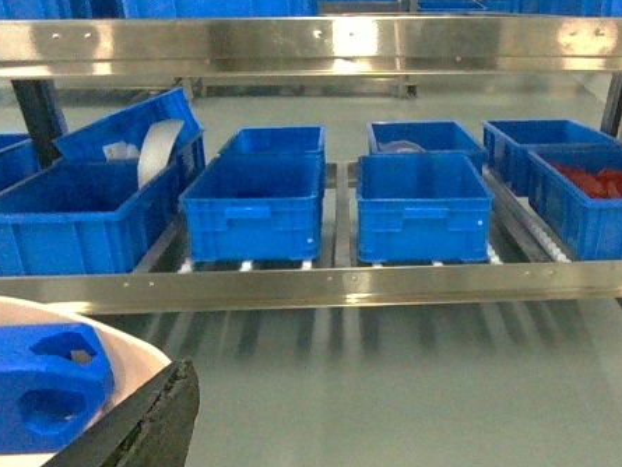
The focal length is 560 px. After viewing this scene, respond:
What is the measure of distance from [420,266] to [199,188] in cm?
59.5

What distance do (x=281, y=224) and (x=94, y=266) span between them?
1.399ft

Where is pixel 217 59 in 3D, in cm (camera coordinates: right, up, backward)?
(-16.6, 31.2, -104.3)

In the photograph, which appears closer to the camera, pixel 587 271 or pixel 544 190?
pixel 587 271

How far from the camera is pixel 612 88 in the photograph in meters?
1.800

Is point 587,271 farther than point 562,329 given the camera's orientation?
No

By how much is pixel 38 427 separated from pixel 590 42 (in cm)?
107.9

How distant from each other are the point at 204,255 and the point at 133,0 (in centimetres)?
58.5

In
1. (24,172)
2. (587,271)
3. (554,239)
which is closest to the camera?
(587,271)

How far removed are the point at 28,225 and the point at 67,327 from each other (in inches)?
43.80

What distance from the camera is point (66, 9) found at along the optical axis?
1.078m

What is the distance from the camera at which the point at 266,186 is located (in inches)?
68.55

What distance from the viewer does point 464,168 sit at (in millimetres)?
1587

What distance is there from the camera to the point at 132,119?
1.722 m

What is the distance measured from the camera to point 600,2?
1.019m

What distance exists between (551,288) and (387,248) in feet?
1.310

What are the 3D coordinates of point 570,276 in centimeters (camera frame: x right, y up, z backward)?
(61.3, -10.1, -126.5)

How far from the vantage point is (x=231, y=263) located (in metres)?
1.436

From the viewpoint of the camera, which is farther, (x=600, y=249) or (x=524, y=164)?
(x=524, y=164)

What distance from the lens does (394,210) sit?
4.238 feet

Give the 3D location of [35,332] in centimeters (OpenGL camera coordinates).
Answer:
(-12.2, -4.4, -26.1)

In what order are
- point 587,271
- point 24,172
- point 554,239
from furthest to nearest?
point 24,172, point 554,239, point 587,271

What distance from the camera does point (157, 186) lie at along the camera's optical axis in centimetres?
151.6
